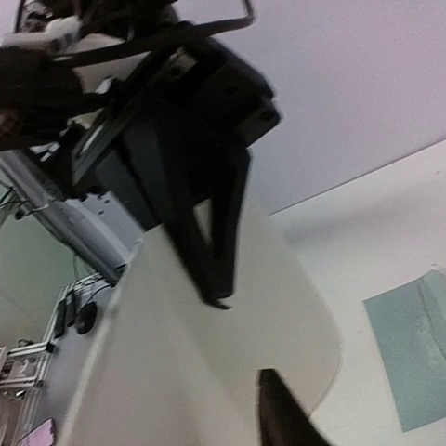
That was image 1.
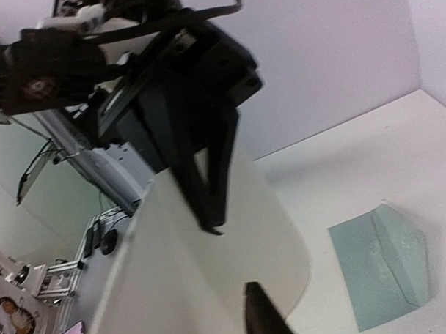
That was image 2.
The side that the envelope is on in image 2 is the right.
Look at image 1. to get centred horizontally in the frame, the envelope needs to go left.
